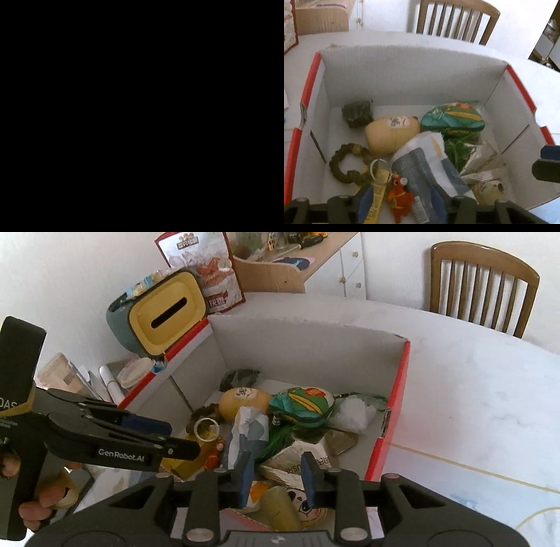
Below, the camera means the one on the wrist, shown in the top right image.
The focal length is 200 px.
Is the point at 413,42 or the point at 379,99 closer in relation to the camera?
the point at 379,99

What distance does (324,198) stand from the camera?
200 millimetres

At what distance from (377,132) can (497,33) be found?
1.31 metres

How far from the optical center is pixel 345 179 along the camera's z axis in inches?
8.19

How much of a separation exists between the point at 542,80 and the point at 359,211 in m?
0.62

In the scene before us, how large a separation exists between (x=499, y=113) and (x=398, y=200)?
0.21m

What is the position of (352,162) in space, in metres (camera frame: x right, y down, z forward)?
(-0.093, 0.066, 0.241)

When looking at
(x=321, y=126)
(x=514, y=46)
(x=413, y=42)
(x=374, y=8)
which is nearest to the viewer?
(x=321, y=126)

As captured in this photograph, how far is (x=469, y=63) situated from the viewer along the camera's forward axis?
0.922 feet

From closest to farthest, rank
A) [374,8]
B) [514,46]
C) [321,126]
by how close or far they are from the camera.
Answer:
[321,126] < [374,8] < [514,46]

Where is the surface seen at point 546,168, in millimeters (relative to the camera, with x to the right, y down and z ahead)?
(108, 42, 137)

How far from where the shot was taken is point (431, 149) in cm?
20.3

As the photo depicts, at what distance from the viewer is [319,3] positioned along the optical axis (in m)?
0.53

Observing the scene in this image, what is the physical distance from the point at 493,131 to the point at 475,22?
949mm

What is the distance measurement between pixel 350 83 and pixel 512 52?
145.6cm

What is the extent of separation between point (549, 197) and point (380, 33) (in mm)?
504

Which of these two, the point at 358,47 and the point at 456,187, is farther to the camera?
the point at 358,47

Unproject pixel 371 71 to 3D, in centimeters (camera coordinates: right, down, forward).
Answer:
(-6.9, -5.8, 26.0)

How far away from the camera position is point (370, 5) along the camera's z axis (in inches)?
38.39

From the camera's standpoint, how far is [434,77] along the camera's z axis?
0.29 metres

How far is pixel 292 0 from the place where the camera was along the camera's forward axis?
0.999 ft

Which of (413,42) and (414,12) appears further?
(414,12)

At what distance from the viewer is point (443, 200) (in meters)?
0.11
